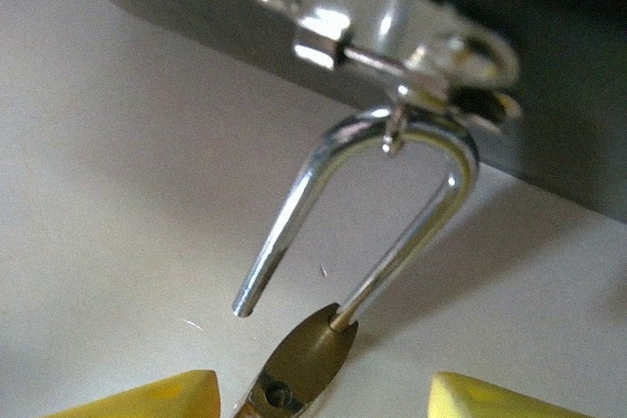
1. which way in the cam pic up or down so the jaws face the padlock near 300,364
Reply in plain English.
Up, in its own frame.
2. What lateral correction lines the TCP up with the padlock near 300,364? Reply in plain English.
My estimate is 0.2 in left.
